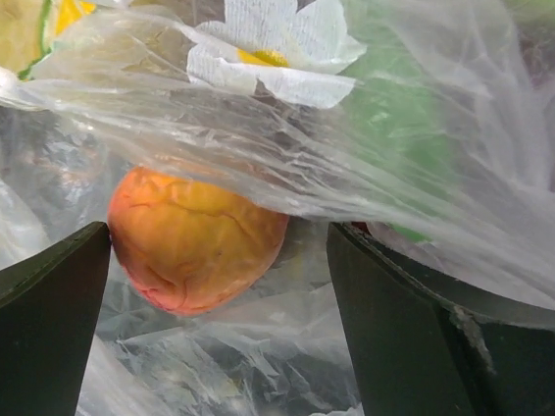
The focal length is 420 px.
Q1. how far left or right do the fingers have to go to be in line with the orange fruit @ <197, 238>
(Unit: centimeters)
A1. Left 0.7 cm.

